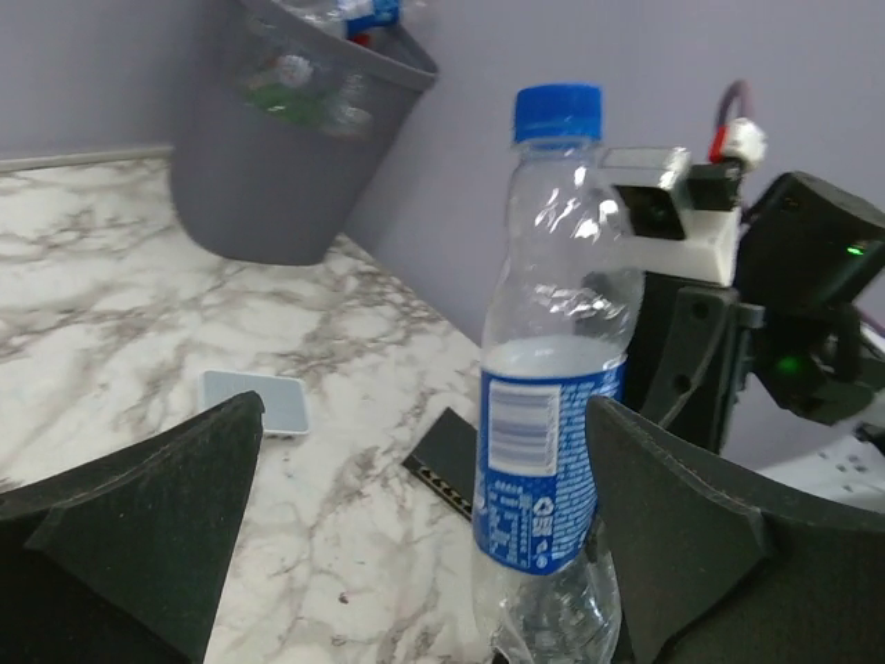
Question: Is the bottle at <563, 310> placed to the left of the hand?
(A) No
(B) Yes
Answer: A

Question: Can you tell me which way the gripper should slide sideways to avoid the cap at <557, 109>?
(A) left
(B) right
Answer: A

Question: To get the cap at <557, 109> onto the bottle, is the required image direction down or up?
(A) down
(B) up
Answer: A

